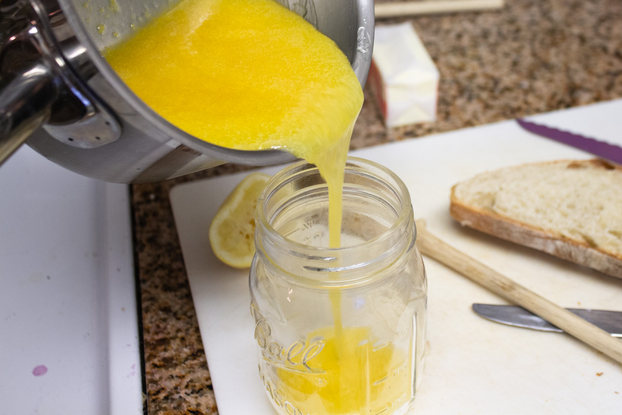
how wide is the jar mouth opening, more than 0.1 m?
no

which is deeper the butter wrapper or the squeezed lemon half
the butter wrapper

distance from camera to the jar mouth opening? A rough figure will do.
0.46 m

